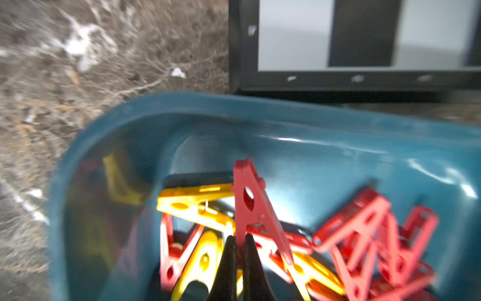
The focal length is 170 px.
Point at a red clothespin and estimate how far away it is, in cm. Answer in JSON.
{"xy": [399, 256], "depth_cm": 12.0}
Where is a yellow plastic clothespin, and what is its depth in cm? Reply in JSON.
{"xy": [184, 202], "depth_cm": 11.2}
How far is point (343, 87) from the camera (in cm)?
8.2
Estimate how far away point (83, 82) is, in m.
0.113
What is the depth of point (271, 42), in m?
0.079
